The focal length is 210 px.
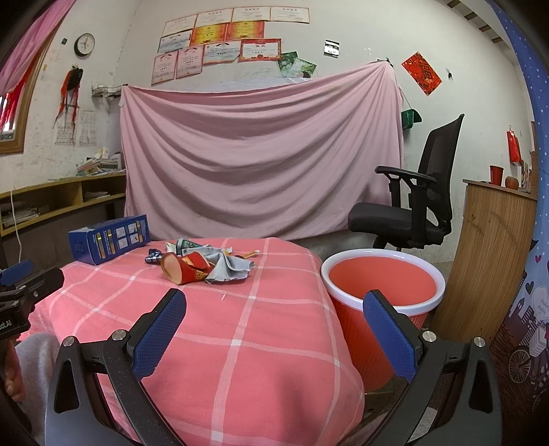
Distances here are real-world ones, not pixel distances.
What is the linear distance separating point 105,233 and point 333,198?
1.148m

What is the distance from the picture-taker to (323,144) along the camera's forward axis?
1.150 meters

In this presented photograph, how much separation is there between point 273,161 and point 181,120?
25.28 inches

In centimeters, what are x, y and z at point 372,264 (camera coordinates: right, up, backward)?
(25.8, -9.1, -50.1)

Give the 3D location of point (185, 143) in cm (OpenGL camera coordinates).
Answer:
(-52.3, 51.1, -111.9)

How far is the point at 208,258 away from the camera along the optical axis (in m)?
0.355

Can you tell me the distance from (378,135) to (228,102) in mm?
944

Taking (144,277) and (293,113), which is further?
(293,113)

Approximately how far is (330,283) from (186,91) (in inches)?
55.66

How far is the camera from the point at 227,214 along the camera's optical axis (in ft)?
4.018

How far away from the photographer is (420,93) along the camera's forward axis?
104.9 cm

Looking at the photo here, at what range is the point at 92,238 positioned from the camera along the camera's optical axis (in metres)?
0.310

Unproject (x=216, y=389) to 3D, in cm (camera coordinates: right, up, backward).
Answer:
(-4.3, -12.3, -12.3)

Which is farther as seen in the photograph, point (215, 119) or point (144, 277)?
point (215, 119)

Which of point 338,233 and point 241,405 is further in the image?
point 338,233

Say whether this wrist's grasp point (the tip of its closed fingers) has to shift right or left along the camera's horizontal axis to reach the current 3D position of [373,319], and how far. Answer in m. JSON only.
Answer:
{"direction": "right", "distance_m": 0.051}

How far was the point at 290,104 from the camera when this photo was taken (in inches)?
42.71

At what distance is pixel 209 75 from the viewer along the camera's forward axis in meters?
1.069

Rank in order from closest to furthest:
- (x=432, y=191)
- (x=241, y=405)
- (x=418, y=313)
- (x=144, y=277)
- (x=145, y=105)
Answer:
(x=241, y=405)
(x=418, y=313)
(x=144, y=277)
(x=432, y=191)
(x=145, y=105)

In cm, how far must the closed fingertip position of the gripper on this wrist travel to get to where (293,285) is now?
19.5

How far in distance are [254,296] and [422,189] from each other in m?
0.641

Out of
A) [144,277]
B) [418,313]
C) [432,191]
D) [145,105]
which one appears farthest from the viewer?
[145,105]

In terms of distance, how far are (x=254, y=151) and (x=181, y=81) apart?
0.754m

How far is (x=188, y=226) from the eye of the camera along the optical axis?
4.034 ft

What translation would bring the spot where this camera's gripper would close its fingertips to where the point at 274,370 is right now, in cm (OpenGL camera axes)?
(0.0, -8.3, -2.1)

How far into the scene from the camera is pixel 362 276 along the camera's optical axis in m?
0.503

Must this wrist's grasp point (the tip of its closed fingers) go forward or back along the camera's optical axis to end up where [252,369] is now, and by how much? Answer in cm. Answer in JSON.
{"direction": "forward", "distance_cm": 1.9}
